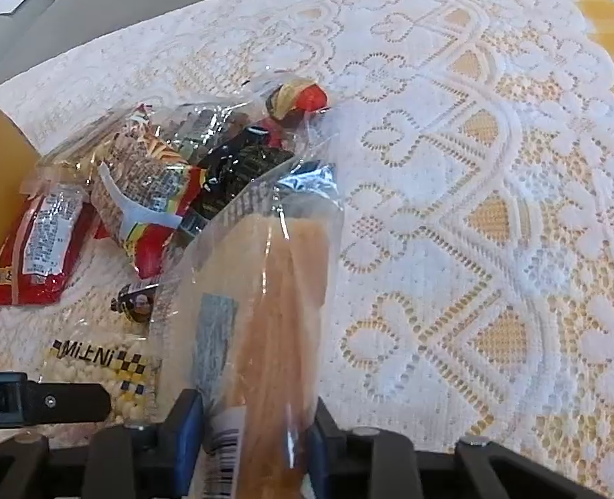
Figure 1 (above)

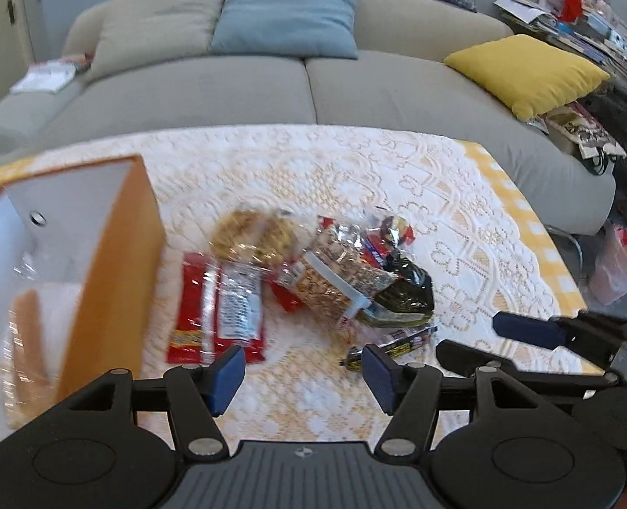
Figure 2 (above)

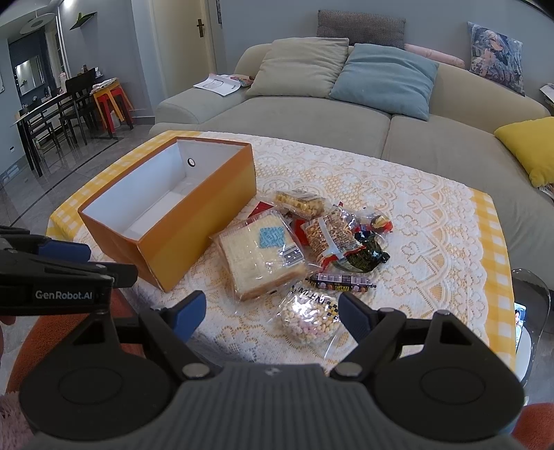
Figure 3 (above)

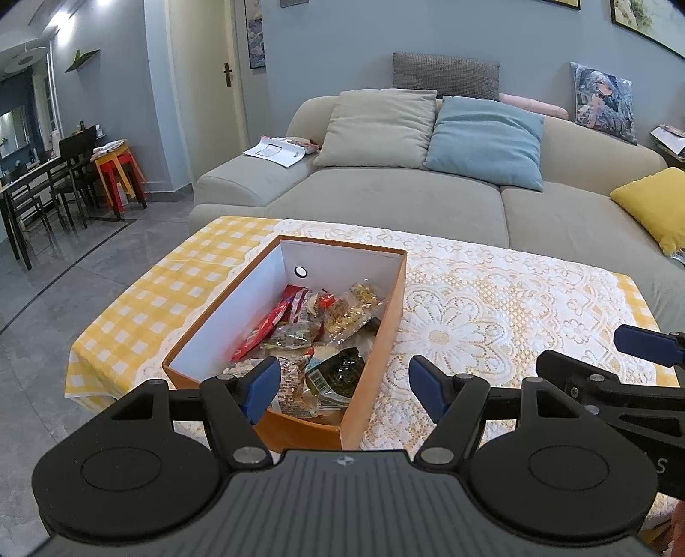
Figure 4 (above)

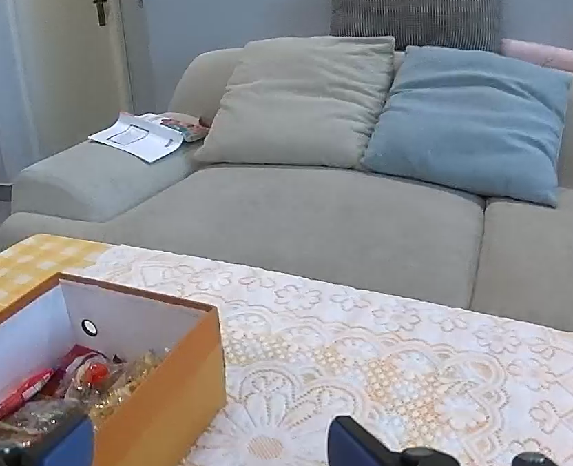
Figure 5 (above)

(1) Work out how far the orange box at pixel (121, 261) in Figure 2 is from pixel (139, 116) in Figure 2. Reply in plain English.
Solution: Roughly 51 cm.
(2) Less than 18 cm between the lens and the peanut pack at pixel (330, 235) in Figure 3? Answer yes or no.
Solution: No
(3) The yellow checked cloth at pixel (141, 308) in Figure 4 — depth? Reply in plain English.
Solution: Around 57 cm.
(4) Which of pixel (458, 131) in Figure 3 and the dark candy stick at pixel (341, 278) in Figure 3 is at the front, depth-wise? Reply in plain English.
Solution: It looks like the dark candy stick at pixel (341, 278) in Figure 3 is nearer.
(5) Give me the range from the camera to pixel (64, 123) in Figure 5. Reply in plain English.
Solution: Depth: 275 cm.
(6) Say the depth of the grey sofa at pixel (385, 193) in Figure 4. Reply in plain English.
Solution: Maybe 93 cm.
